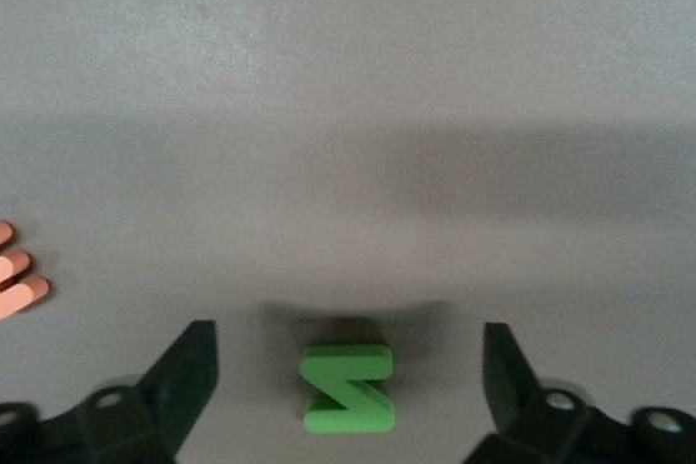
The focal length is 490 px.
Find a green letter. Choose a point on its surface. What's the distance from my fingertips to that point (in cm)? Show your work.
Where the fingertips would meet: at (349, 352), depth ≈ 16.4 cm
Green letter: at (348, 390), depth ≈ 16.5 cm
Forward = object depth - fingertip depth = 16.5 - 16.4 = 0.1 cm
Right of the fingertips ≈ -0.1 cm
Down from the fingertips ≈ 1.4 cm
Straight-line distance = √(forward² + right² + down²) = √(0.1² + (-0.1)² + 1.4²) = 1.4 cm
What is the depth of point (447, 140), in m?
0.159
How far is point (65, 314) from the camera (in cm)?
17.5
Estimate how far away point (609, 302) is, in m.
0.165
